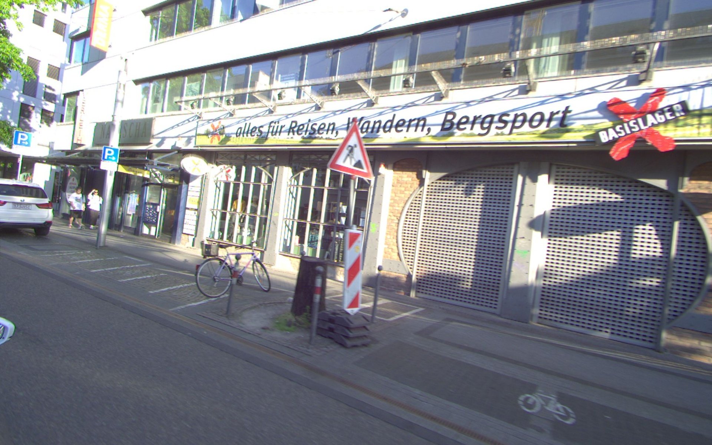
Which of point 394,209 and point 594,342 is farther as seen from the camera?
point 394,209

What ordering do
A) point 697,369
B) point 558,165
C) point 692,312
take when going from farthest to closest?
point 558,165 → point 692,312 → point 697,369

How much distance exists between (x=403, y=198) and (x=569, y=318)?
17.0ft

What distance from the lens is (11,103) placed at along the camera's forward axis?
2705cm

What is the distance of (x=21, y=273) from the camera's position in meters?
6.79

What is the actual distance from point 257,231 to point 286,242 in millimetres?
1181

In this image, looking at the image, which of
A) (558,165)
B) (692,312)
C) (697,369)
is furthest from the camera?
(558,165)

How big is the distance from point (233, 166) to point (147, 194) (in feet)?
17.7

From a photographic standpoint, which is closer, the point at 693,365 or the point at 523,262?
the point at 693,365

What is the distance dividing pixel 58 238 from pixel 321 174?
9293 millimetres

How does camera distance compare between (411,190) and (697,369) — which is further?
(411,190)

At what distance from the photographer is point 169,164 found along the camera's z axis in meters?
16.7

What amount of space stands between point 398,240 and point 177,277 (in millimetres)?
5383

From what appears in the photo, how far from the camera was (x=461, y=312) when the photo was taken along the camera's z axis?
26.7 feet

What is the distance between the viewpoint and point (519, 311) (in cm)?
797

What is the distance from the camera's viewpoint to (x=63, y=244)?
1122cm

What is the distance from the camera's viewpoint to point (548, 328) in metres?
7.63

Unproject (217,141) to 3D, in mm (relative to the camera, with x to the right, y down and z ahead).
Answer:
(-4916, -3096, 12869)

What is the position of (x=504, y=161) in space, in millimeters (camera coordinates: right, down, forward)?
(3364, -1579, 8413)

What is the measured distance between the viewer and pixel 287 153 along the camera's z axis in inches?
467

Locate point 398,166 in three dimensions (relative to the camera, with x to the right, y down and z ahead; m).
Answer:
(1.09, -1.70, 9.79)

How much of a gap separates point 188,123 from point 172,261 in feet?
20.1

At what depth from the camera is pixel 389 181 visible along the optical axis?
32.4 ft
